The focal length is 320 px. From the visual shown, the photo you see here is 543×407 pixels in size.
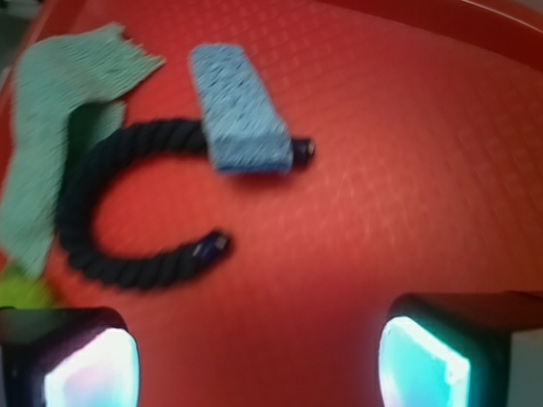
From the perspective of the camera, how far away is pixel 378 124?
0.470 ft

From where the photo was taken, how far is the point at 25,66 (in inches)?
5.50

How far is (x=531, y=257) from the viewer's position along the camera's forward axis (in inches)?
4.94

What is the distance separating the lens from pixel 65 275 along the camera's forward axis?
0.16m

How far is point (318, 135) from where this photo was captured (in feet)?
0.48

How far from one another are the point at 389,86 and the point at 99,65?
0.14 metres

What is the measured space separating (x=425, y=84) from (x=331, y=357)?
0.12 m

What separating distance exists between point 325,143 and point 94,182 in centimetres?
11.5

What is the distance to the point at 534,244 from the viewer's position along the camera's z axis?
12.6 centimetres

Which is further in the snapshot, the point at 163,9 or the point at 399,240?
the point at 163,9

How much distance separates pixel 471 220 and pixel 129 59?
0.18 m

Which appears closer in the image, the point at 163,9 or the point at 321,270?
the point at 321,270

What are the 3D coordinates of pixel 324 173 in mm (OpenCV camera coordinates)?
(24, -14, 145)

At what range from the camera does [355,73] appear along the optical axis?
14.8cm

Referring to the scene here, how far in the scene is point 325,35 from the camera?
0.504 feet

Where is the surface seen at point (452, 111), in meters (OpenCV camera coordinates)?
(0.077, -0.039, 0.139)

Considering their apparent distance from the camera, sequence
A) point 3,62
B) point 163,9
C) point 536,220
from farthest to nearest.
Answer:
point 3,62 > point 163,9 > point 536,220

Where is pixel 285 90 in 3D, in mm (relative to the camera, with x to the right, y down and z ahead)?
(7, -54, 153)

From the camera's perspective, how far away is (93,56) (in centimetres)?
15.8

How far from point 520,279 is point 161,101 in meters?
0.18

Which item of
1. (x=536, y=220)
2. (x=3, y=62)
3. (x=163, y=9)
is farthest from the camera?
(x=3, y=62)

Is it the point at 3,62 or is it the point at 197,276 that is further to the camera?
the point at 3,62

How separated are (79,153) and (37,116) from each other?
0.086ft
